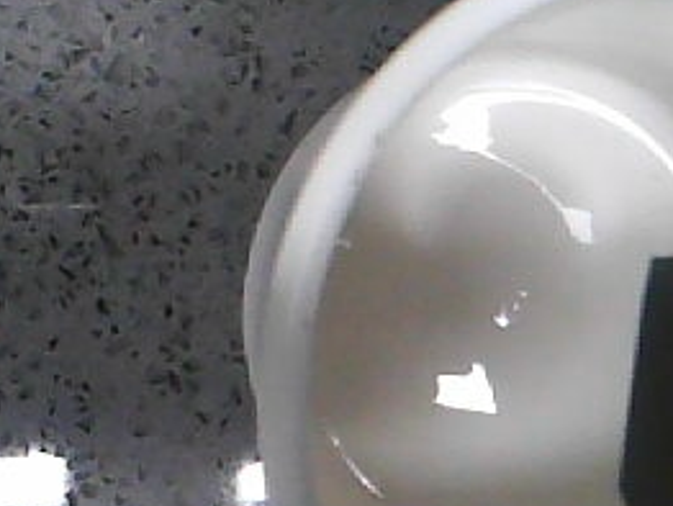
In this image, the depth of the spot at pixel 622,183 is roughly 21 cm.
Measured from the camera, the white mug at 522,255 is 21 cm away.
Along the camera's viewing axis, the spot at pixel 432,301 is 21 cm out.
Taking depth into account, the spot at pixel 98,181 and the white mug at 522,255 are 7 cm apart.
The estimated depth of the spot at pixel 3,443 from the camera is 20 cm.
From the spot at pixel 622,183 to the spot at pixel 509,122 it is 2 cm.
